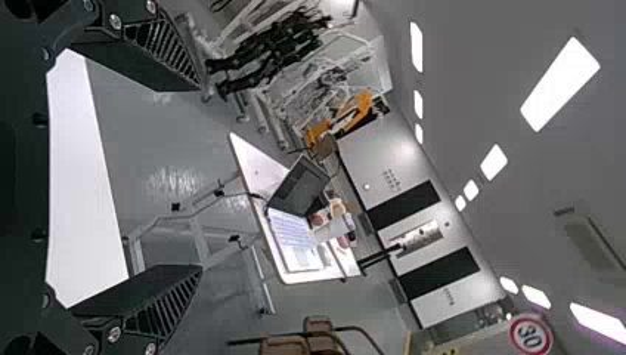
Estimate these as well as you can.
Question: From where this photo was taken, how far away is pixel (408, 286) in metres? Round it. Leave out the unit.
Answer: 9.4

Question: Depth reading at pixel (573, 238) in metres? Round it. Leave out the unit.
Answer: 3.5

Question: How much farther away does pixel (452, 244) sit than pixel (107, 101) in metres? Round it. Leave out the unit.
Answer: 7.4

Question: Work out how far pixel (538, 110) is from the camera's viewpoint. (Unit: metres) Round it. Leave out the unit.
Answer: 3.0

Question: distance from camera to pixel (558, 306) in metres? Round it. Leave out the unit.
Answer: 5.3

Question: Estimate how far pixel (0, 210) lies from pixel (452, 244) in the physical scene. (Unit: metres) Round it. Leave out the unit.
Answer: 10.1

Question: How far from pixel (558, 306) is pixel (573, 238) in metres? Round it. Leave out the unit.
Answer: 2.6

